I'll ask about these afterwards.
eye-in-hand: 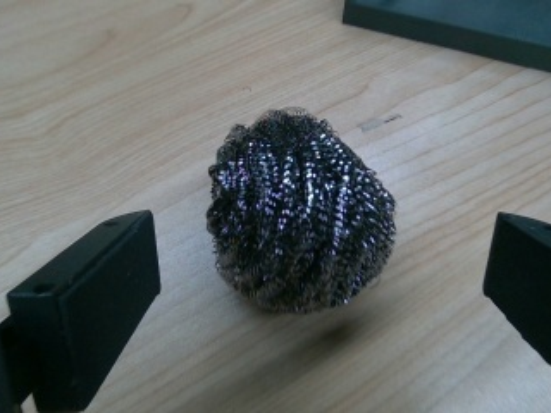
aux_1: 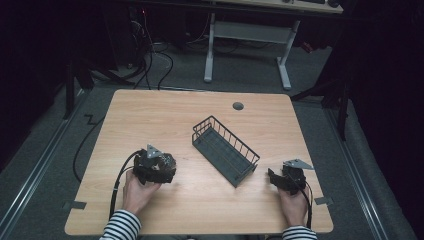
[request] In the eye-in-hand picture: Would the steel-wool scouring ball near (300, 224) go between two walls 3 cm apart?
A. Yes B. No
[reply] B. No
